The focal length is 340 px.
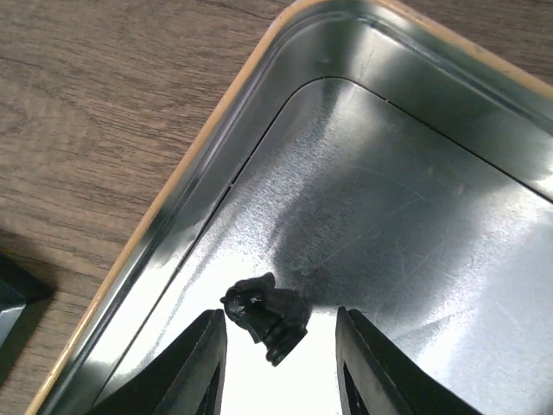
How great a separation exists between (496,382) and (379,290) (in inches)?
2.09

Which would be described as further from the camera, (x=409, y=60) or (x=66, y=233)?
(x=66, y=233)

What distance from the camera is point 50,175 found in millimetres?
142

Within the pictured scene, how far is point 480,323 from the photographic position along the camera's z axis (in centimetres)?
12.3

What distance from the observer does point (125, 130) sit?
0.455ft

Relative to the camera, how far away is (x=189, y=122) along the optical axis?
0.14m

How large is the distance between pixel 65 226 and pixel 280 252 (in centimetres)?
9.2

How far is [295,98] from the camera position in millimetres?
131

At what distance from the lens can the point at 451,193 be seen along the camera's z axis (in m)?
0.12

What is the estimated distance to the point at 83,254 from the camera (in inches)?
5.54

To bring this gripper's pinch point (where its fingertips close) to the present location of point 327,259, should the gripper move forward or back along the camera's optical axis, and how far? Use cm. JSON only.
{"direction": "forward", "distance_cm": 3.4}

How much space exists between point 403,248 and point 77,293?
5.27 inches

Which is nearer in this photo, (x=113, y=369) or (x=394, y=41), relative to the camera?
(x=394, y=41)

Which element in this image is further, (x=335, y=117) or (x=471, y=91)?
(x=335, y=117)

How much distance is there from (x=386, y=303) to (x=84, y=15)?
0.17m

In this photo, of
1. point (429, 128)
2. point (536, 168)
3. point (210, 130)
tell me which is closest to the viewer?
point (210, 130)

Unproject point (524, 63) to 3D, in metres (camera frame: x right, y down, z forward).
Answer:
(0.091, -0.053, 0.122)

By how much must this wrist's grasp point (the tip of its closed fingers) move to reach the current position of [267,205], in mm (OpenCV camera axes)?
(-4, -35, 37)

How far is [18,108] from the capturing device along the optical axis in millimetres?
144

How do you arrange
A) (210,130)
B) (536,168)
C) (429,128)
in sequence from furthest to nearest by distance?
(429,128) > (536,168) > (210,130)

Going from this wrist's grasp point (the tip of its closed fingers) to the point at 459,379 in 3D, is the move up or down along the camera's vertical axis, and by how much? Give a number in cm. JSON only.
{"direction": "down", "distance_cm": 2.9}

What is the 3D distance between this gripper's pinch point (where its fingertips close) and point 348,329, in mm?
20

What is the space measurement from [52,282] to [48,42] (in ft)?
0.34

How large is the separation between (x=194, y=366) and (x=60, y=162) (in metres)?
0.12

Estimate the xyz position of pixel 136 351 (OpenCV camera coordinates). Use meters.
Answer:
(-0.056, 0.059, 0.136)

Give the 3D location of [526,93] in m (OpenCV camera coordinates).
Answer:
(0.055, -0.025, 0.072)

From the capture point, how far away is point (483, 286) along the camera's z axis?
0.12 m
